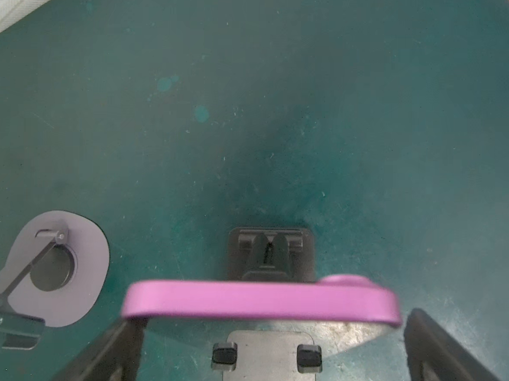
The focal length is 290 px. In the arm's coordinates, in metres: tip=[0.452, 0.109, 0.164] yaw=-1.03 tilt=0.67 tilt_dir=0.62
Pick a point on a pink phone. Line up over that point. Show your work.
Pink phone: pixel (257, 299)
Going straight down, the gripper lands at: (281, 264)
Error right in the picture ≈ -0.001 m
Error up in the picture ≈ 0.014 m (measured in the arm's xy plane; from this camera angle, the point appears below the landing spot)
Picture right, in the arm's axes = (cos(yaw), sin(yaw)) = (cos(-1.03), sin(-1.03)) = (0.515, -0.857)
Picture up, in the arm's axes = (-sin(yaw), cos(yaw)) = (0.857, 0.515)
Move = error right × picture right + error up × picture up = -0.001 × (0.515, -0.857) + 0.014 × (0.857, 0.515) = (0.011, 0.008) m
Goal = tip + move = (0.452, 0.109) + (0.011, 0.008) = (0.463, 0.117) m
Distance to move = √(0.011² + 0.008²) = 0.014 m
Lined up before moving (within 0.02 m)? 0.014 < 0.02, so yes
